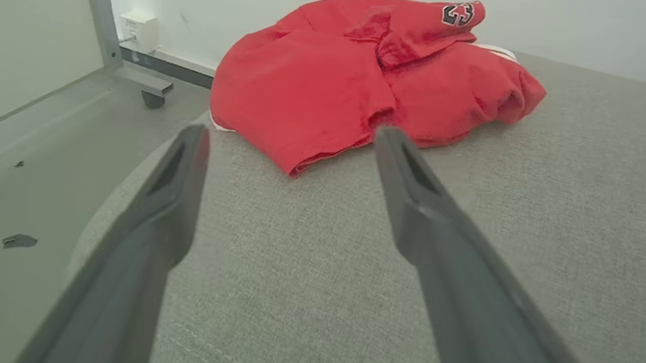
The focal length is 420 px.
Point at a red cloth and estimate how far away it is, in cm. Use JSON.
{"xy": [365, 62], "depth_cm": 35.3}
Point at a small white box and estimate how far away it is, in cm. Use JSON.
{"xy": [136, 21], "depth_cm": 106.9}
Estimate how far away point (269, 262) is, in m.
0.274
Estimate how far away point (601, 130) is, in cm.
35.2
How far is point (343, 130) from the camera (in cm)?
32.4
